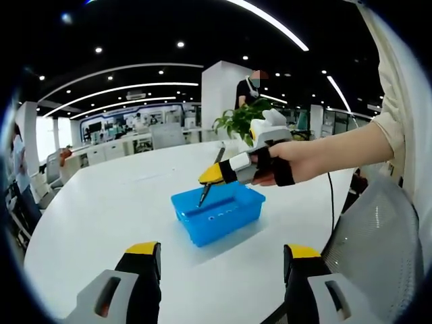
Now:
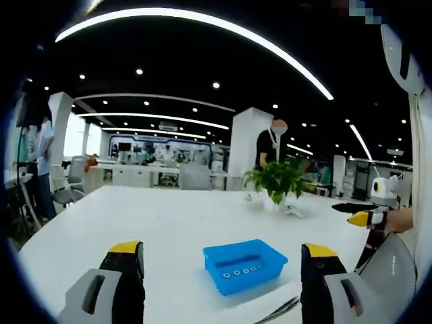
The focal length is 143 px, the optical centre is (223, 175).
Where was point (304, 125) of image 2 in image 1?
[277, 75]
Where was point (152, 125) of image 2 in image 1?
[119, 98]
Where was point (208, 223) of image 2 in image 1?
[181, 175]
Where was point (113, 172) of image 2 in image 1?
[88, 155]
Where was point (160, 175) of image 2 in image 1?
[135, 144]
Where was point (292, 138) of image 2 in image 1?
[266, 88]
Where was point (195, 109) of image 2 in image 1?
[161, 72]
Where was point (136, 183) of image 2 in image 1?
[110, 157]
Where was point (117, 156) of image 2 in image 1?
[90, 139]
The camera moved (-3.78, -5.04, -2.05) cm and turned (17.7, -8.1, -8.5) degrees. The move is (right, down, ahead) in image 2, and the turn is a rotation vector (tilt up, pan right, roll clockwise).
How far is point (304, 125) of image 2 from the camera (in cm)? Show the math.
Same point in image 1: (277, 75)
Lens distortion: too large to triangulate
Depth by eye ≈ 345.7 cm
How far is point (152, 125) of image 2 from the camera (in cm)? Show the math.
Same point in image 1: (119, 98)
Lens distortion: too large to triangulate
Depth by eye ≈ 448.9 cm
